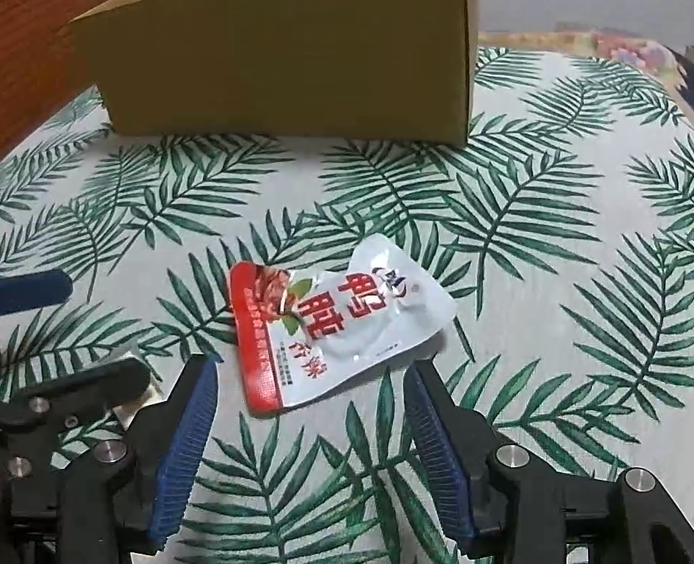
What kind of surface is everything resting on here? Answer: Everything rests on a white fabric printed with green palm-like leaves.
Estimate, in the real 3D scene, the distance from the red-and-white foil pouch at (x=333, y=334) to the brown cardboard box at (x=282, y=47). Reply in plain English. Answer: The Euclidean distance from the red-and-white foil pouch at (x=333, y=334) to the brown cardboard box at (x=282, y=47) measures 18.9 cm.
For the log: distance between pixel (x=544, y=515) and pixel (x=553, y=193)? Reply in plain English. Answer: The vector from pixel (x=544, y=515) to pixel (x=553, y=193) has a length of 21.5 cm.
What's the range from the camera to the brown cardboard box at (x=282, y=47)? Reply in plain English. Answer: Looking through the camera, the brown cardboard box at (x=282, y=47) is about 25.9 cm away.
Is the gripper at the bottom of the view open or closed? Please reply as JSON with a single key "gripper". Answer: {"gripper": "open"}
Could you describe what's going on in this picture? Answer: A gripper with dark, blue-lined fingers reaches toward a shiny red-and-white packet with Chinese writing on it. The packet lies on a white cloth covered in green leaf prints, with a brown cardboard box behind it. Another dark gripper-like part and a small, partly hidden pale item are at the left.
